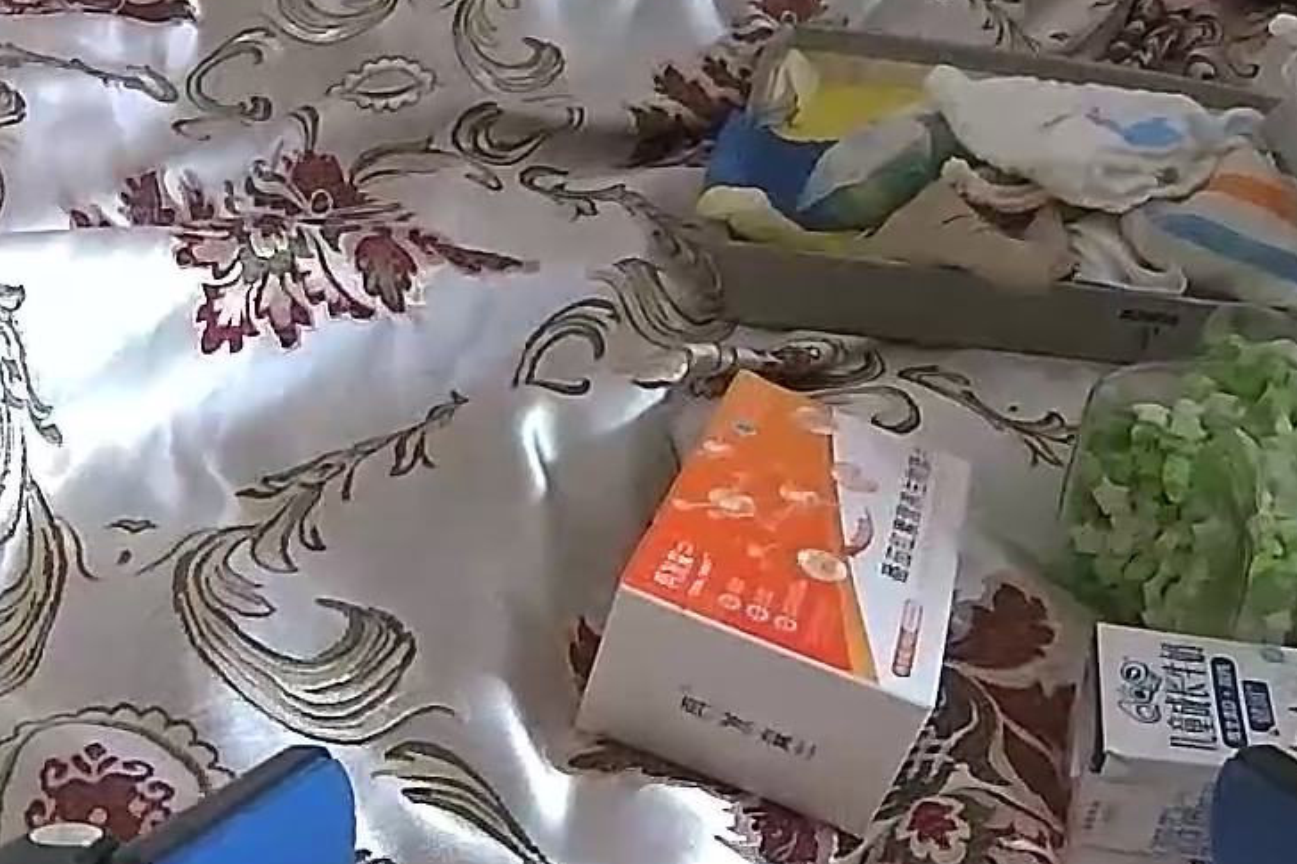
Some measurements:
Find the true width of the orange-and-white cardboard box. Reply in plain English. That'd be about 8 cm.
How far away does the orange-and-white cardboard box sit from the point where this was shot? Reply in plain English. The orange-and-white cardboard box sits about 29 cm away.
